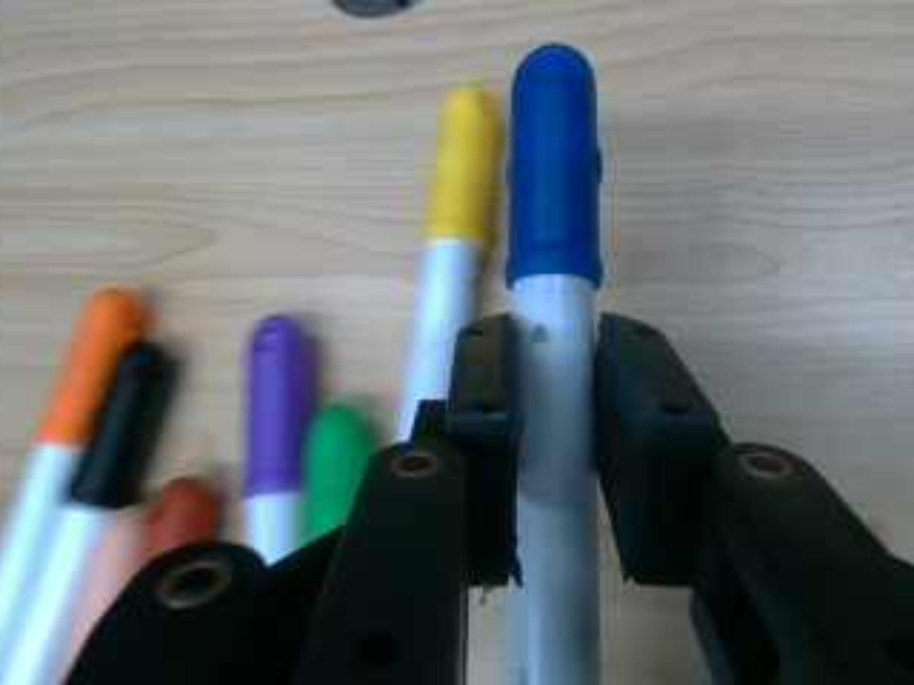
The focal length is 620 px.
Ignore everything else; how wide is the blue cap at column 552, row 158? 1.7 cm
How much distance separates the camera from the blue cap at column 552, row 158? 10.8 cm
